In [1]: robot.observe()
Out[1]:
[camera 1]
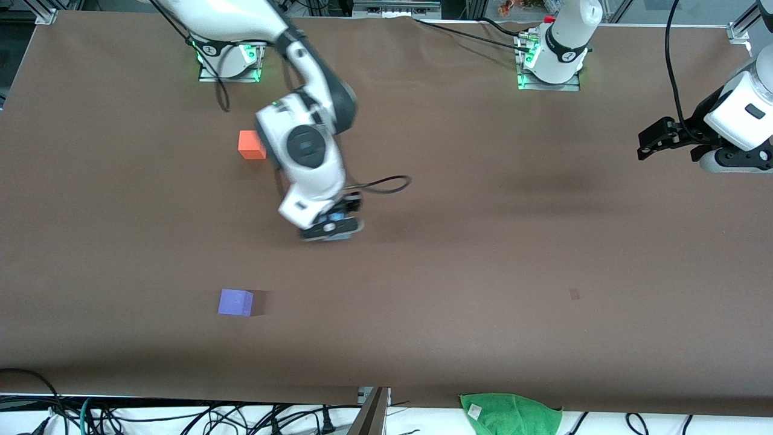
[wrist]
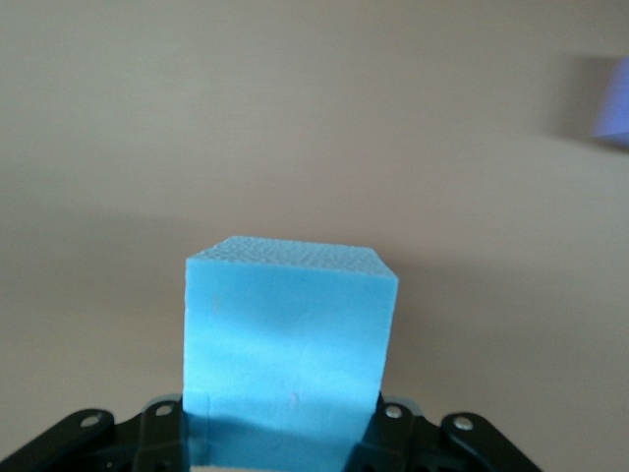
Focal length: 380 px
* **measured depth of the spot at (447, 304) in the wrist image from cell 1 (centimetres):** 31.9
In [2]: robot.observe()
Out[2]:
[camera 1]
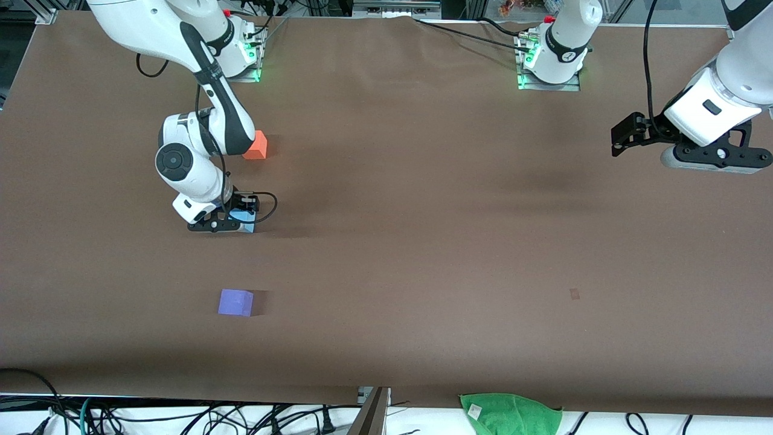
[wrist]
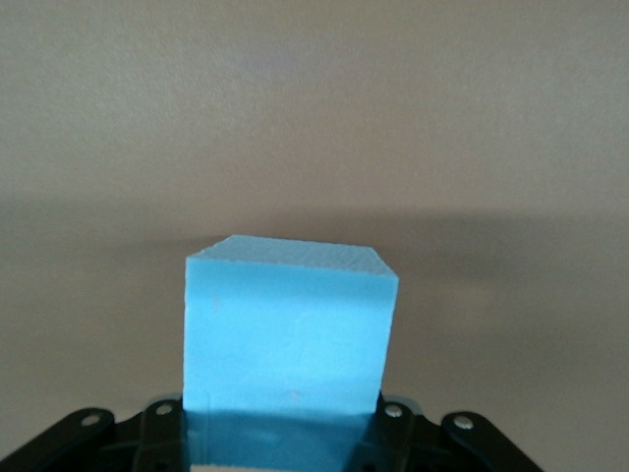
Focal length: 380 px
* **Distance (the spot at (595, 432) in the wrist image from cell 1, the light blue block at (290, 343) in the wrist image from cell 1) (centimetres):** 37.5
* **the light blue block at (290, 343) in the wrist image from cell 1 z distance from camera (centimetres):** 10.8
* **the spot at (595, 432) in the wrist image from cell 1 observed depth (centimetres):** 33.9
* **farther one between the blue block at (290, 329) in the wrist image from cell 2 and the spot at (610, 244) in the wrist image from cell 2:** spot at (610, 244) in the wrist image from cell 2
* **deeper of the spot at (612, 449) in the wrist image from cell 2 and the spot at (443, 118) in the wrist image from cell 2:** spot at (612, 449) in the wrist image from cell 2
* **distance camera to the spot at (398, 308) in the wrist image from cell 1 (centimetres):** 31.9
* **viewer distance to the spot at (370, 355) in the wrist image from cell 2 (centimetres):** 11.1
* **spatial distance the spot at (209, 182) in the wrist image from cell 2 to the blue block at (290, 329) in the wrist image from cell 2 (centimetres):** 8.4
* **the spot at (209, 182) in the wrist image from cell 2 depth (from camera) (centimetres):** 16.5
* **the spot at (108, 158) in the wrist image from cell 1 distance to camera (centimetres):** 29.6
